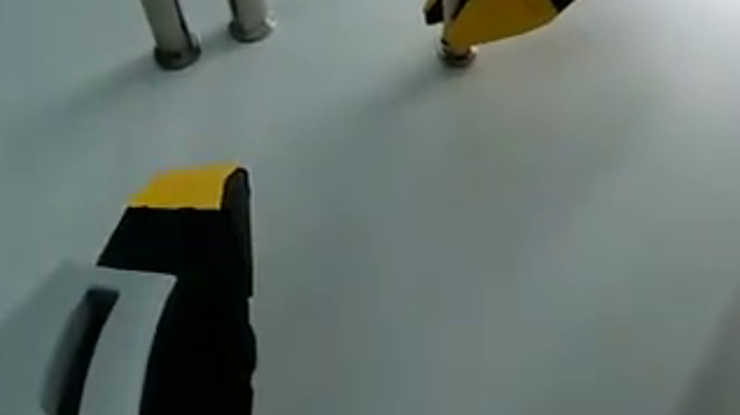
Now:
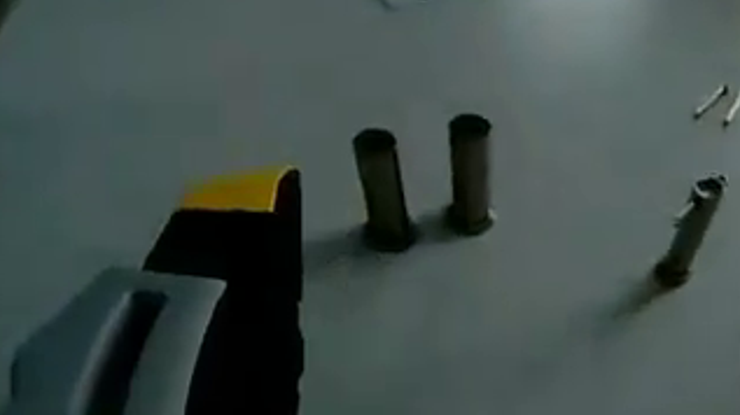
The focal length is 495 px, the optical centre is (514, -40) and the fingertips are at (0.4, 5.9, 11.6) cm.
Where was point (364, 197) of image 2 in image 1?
[147, 20]
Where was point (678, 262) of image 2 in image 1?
[458, 46]
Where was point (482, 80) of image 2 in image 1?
out of view
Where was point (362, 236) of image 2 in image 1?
[153, 60]
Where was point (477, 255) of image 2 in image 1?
[258, 58]
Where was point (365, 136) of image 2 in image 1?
out of view
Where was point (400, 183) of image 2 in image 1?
out of view
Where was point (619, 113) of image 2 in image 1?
out of view
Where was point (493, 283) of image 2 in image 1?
[275, 80]
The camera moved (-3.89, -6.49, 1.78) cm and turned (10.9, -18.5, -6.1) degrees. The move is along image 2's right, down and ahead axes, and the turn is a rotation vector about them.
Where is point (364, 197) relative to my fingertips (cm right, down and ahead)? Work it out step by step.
Same point in image 1: (147, 20)
Lens distortion: too large to triangulate
Estimated depth ≈ 20.1 cm
Right of the camera ≈ -6.9 cm
Down from the camera ≈ 10.9 cm
Offset = (right, down, depth) - fingertips = (-6.9, 10.9, 20.1) - (0.4, 5.9, 11.6) = (-7.3, 5.0, 8.5) cm
Is that point where the fingertips would close? no
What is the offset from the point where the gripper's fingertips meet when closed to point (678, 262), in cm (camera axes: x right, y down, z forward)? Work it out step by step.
Same point in image 1: (458, 46)
Lens distortion: too large to triangulate
Estimated depth ≈ 18.8 cm
Right of the camera ≈ 7.5 cm
Down from the camera ≈ 13.9 cm
Offset = (right, down, depth) - fingertips = (7.5, 13.9, 18.8) - (0.4, 5.9, 11.6) = (7.1, 8.0, 7.2) cm
Is that point where the fingertips would close? no
